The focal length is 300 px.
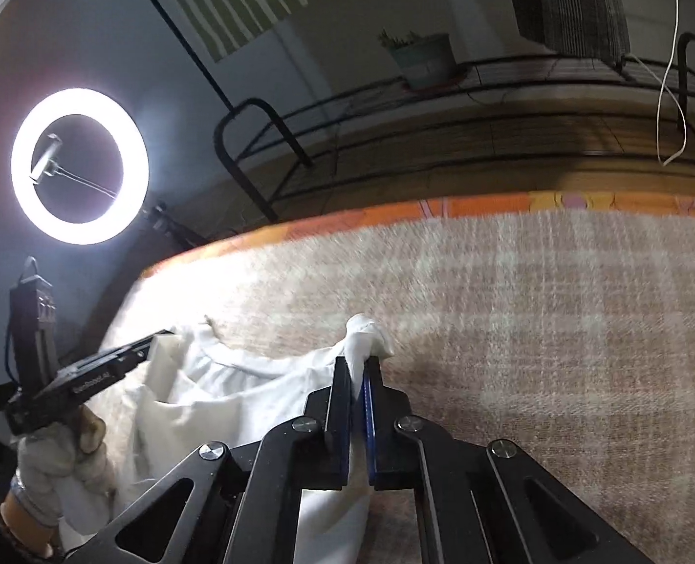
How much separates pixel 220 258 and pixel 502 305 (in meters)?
0.281

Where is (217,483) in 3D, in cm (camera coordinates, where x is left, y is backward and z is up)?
(3.2, -5.5, -4.8)

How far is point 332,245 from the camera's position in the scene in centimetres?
22.1

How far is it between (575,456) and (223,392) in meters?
0.201

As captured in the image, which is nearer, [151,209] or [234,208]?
[151,209]

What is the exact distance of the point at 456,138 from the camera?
795 millimetres

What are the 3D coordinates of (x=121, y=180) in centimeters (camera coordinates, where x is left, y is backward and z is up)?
(33.8, -33.5, 15.3)

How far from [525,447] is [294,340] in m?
0.141

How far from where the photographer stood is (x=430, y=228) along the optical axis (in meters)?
0.184

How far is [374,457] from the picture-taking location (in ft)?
0.225

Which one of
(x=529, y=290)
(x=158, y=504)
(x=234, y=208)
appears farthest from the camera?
(x=234, y=208)

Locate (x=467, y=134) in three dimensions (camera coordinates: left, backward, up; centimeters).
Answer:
(-36.3, -78.4, 45.3)

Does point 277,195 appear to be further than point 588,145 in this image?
Yes

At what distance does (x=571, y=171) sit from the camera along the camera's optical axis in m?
0.543

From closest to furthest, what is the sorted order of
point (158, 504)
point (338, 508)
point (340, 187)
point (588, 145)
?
point (158, 504) < point (338, 508) < point (588, 145) < point (340, 187)

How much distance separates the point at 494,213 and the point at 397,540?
183 mm

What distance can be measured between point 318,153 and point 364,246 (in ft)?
3.520

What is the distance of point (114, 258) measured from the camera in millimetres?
2017

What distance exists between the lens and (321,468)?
0.066 meters

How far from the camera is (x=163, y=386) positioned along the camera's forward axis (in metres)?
0.204

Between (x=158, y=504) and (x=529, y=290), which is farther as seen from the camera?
(x=529, y=290)

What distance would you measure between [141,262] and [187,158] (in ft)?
2.408

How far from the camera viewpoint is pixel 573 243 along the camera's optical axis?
0.128m
